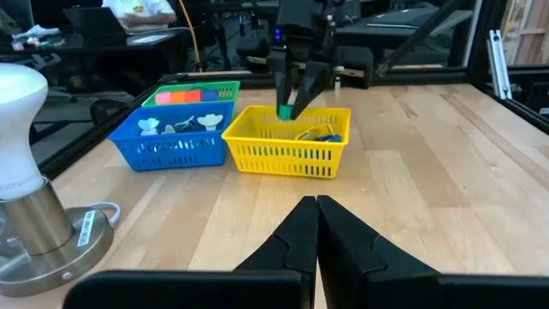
(1) Kindly provide the distance between the spot at column 213, row 184 and the spot at column 16, row 17.
A. 4842 millimetres
B. 1574 millimetres
C. 3329 millimetres
D. 2289 millimetres
Solution: C. 3329 millimetres
(2) Estimate the camera's range to the spot at column 91, row 138.
A. 114 millimetres
B. 245 millimetres
C. 524 millimetres
Solution: C. 524 millimetres
(3) From where the camera sits, does the spot at column 217, row 201 lie nearer than the spot at column 227, row 156?
A. Yes
B. No
Solution: A. Yes
(4) how far is it the spot at column 117, row 185 to the spot at column 217, row 201
A. 75 millimetres
B. 146 millimetres
C. 39 millimetres
D. 283 millimetres
Solution: B. 146 millimetres
(5) Give an estimate of the distance between the spot at column 227, row 156 and the spot at column 274, row 287.
A. 913 millimetres
B. 424 millimetres
Solution: B. 424 millimetres
(6) What's the depth to the spot at column 117, row 185?
A. 406 millimetres
B. 152 millimetres
C. 93 millimetres
D. 248 millimetres
Solution: A. 406 millimetres
(7) What distance is the spot at column 274, row 287 from the camera at?
A. 138 millimetres
B. 55 millimetres
C. 35 millimetres
D. 87 millimetres
Solution: C. 35 millimetres
(8) whats closer to the camera the spot at column 213, row 184 or the spot at column 16, row 17
A. the spot at column 16, row 17
B. the spot at column 213, row 184
Solution: B. the spot at column 213, row 184
